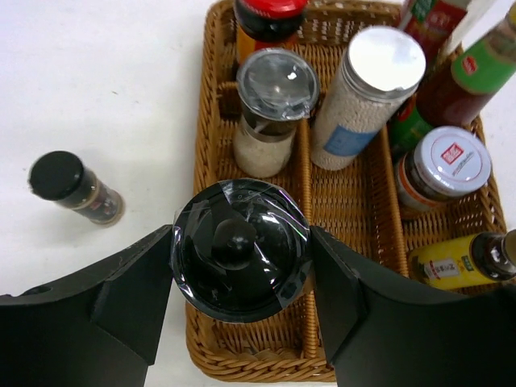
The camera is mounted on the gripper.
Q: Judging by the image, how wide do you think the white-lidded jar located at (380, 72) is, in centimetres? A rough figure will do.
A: around 5 cm
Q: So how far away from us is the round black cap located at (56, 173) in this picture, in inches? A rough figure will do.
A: around 9 in
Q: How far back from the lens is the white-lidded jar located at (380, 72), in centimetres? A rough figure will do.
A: around 22 cm
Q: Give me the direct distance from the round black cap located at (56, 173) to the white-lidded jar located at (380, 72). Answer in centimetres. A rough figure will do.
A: around 25 cm
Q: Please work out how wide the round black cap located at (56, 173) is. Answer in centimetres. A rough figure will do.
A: around 4 cm
